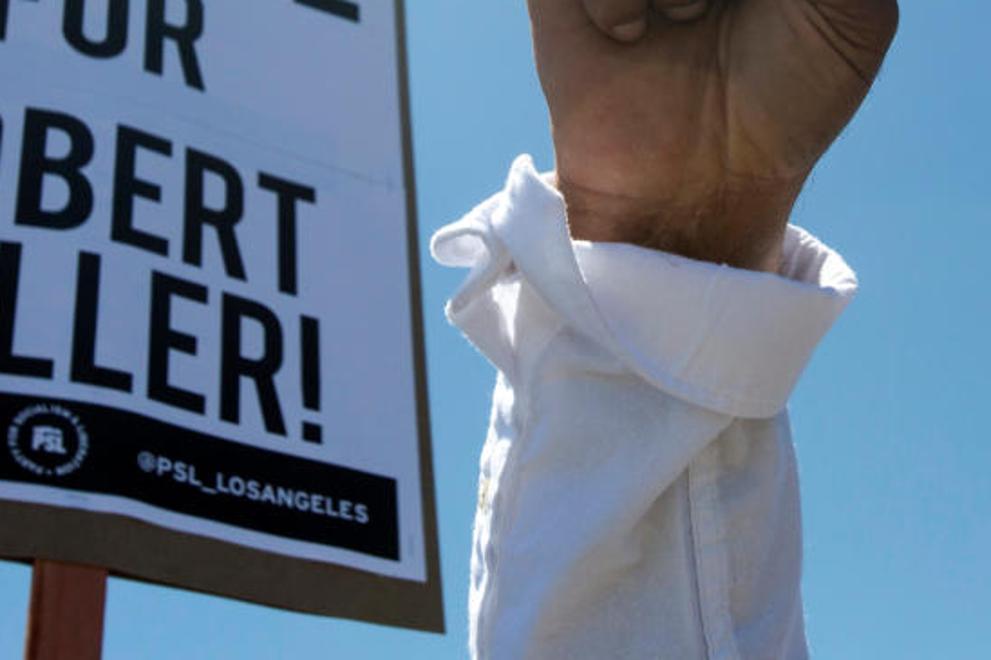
Give me the range from the camera to the white placard. Give it in cm. Reply in plain English.
Answer:
Maybe 113.1 cm.
Report the point-to-point distance between the rolled-up cuff at (648,301) and the white placard at (51,161). Give it in cm. Reply in plain English.
Answer:
Just about 45.7 cm.
